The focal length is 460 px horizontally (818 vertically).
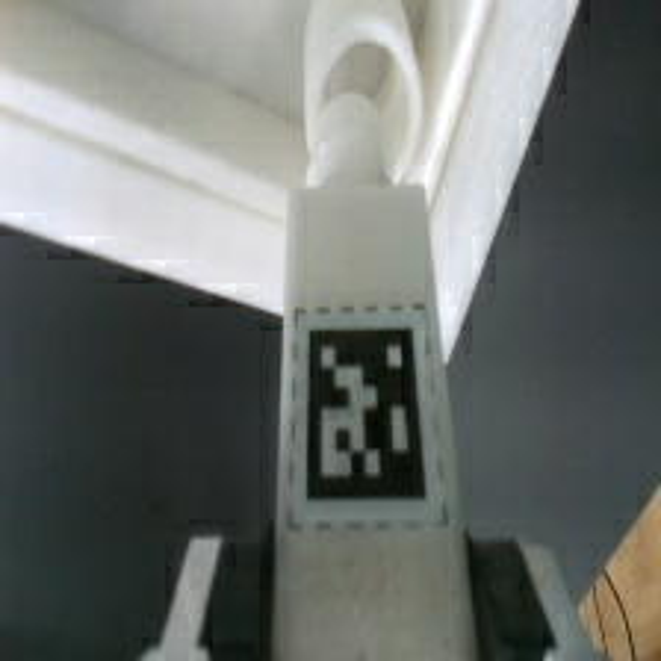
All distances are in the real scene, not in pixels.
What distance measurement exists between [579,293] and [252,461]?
156 millimetres

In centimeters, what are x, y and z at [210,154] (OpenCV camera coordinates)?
(-3.6, -2.8, 13.5)

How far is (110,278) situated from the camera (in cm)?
18.4

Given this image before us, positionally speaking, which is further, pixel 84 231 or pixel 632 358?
pixel 632 358

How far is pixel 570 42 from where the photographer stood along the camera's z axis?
15.9cm

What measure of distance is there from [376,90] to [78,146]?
3.54 inches

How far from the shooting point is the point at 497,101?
132 mm

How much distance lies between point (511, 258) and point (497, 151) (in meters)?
0.062

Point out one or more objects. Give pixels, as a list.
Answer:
- leg [364,370]

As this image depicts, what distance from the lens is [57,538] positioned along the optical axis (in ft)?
0.801

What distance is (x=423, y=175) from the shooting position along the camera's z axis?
0.141m

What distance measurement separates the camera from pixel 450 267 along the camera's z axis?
0.154 metres

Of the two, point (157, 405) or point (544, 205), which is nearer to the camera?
point (544, 205)

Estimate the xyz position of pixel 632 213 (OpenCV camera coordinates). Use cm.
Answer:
(12.0, -2.5, 18.8)

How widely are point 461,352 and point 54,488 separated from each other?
0.653ft

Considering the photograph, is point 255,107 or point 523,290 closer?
point 255,107

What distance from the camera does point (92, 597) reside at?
0.267 m

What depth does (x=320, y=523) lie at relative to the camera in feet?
0.232
